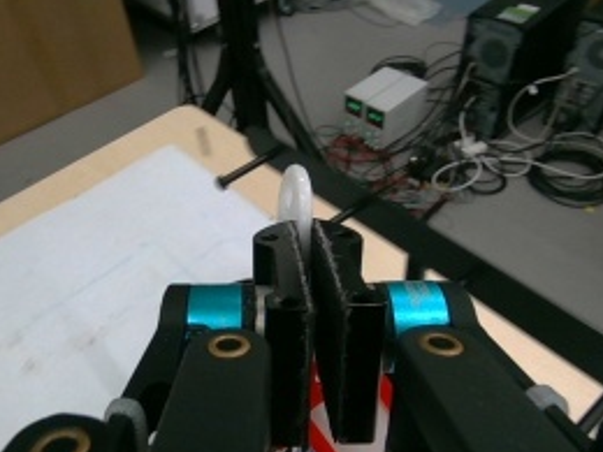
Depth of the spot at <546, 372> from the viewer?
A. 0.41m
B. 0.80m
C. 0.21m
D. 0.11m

A

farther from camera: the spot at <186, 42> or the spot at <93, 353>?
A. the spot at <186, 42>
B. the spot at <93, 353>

A

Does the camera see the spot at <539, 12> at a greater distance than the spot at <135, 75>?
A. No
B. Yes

A

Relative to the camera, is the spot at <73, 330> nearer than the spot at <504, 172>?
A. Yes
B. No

A

